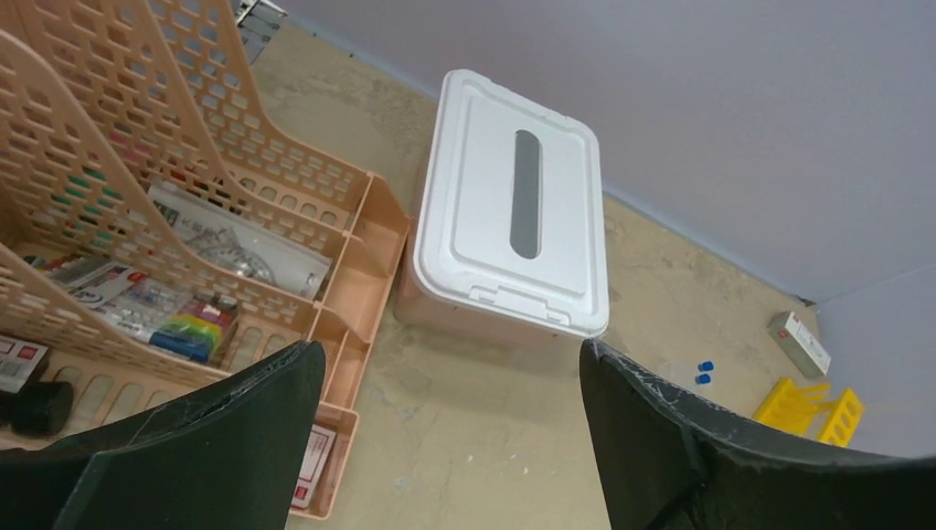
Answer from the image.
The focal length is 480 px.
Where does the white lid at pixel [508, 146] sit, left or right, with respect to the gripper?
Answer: right
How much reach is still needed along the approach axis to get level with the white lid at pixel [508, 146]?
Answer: 14.5 inches
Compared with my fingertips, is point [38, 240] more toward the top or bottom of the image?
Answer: top
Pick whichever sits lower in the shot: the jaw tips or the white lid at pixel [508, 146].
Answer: the jaw tips
